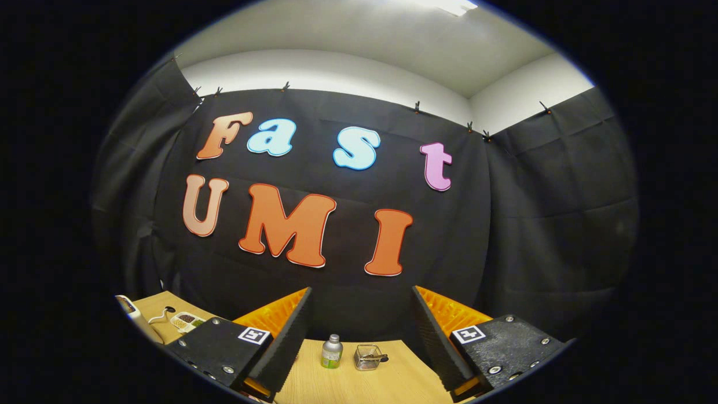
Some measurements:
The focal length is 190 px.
Query: From this vantage point, how far off is the point at column 270, row 117?
a: 39 centimeters b: 80 centimeters
Result: b
Query: What distance separates the point at column 361, row 169 from the camera?
a: 168 centimeters b: 78 centimeters c: 772 centimeters d: 360 centimeters
Result: b
Query: Is the camera more than 50 centimeters away from the point at column 422, row 242?
a: Yes b: No
Result: a
Query: From the point at column 216, row 272, how far is the point at column 361, row 169?
a: 45 centimeters b: 82 centimeters
Result: b
Query: What distance is there between the point at column 406, row 206 and the point at column 254, row 172?
a: 34 centimeters b: 66 centimeters
Result: b
Query: What's the distance from my viewpoint to the point at column 406, row 206?
a: 792 centimeters b: 167 centimeters c: 77 centimeters d: 364 centimeters
Result: c
Query: what depth is the point at column 216, row 294 at
a: 95 centimeters b: 56 centimeters
Result: b
